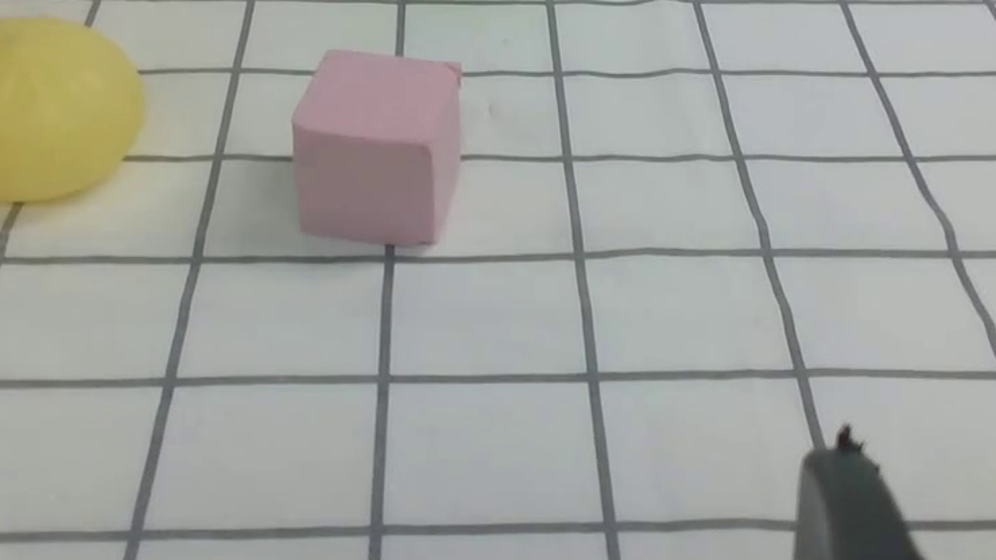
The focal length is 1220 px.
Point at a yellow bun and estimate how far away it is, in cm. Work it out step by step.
Location: (30, 105)
Edge pixels: (28, 18), (28, 201)
Size in the image = 201 - 18 = 183 px
Physical size ≈ 4.6 cm
Depth = focal length * physical size / size in the image = 1220 * 4.6 / 183 = 30.7 cm
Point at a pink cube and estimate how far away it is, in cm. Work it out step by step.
Location: (378, 109)
Edge pixels: (364, 242), (385, 57)
Size in the image = sqrt((385 - 364)^2 + (242 - 57)^2) = 186 px
Physical size ≈ 4.6 cm
Depth = focal length * physical size / size in the image = 1220 * 4.6 / 186 = 30.2 cm
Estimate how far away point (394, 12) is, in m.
0.385
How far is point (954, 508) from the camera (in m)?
0.252
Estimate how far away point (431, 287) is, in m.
0.297
